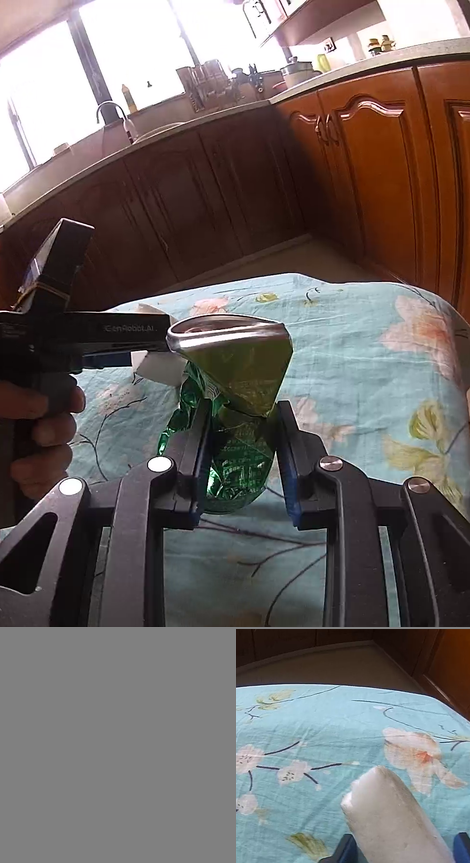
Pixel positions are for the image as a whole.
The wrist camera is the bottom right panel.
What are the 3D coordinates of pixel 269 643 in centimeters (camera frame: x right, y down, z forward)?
(-44.7, -52.6, 95.5)

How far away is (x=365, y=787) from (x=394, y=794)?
14 mm

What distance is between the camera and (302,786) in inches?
5.05

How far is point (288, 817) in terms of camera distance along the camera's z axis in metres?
0.116

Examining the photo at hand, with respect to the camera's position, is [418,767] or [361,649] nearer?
[418,767]

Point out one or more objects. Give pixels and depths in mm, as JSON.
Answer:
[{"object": "white foam block", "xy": [401, 844], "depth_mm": 82}]

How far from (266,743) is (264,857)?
77 millimetres

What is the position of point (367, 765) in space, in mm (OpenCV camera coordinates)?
(10, 13, 139)

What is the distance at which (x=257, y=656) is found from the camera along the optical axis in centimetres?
97.8

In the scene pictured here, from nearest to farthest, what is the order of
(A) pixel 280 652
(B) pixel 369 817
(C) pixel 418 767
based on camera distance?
(B) pixel 369 817
(C) pixel 418 767
(A) pixel 280 652

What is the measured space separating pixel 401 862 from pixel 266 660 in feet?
3.872

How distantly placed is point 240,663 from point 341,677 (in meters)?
0.555

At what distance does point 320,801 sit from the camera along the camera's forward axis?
12.3cm

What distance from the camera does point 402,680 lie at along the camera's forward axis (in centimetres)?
97.9

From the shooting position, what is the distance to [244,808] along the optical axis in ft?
0.382

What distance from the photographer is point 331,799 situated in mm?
124

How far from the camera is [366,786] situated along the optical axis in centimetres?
9.7

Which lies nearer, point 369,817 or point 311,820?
point 369,817
